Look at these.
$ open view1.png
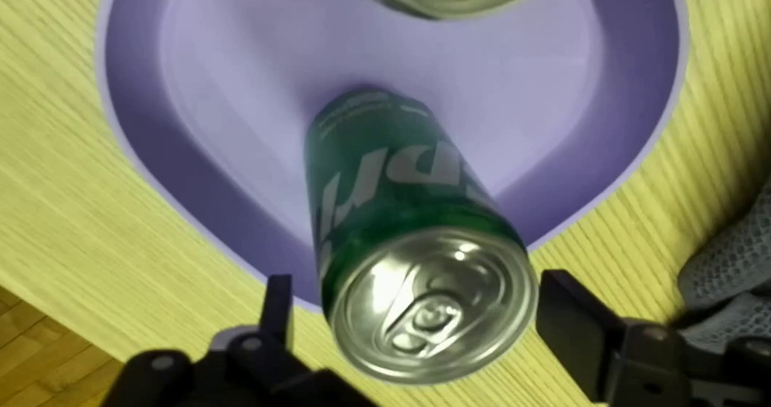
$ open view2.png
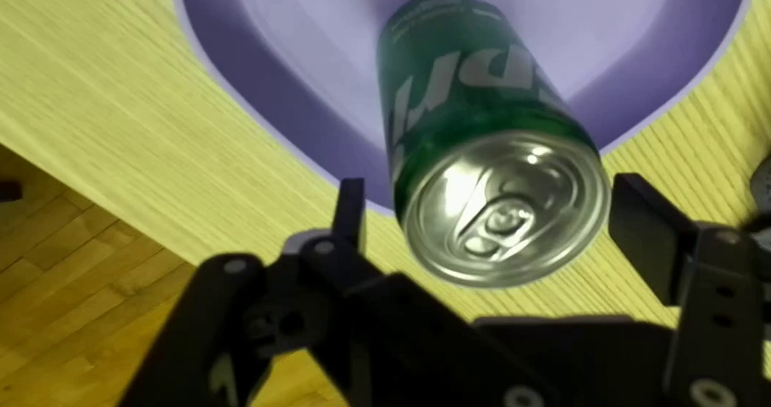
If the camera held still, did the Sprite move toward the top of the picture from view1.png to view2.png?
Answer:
yes
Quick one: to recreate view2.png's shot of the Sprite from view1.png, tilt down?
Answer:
yes
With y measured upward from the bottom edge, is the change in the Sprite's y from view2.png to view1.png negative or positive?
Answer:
negative
